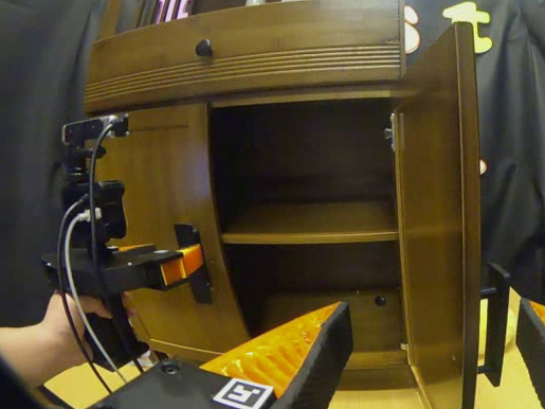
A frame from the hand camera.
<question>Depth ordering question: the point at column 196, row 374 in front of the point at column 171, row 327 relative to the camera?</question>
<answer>Yes.</answer>
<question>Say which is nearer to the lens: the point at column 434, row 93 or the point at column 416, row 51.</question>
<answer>point at column 434, row 93</answer>
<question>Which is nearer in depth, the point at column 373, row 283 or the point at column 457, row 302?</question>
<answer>point at column 457, row 302</answer>
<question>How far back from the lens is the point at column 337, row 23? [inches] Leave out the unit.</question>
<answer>15.9</answer>
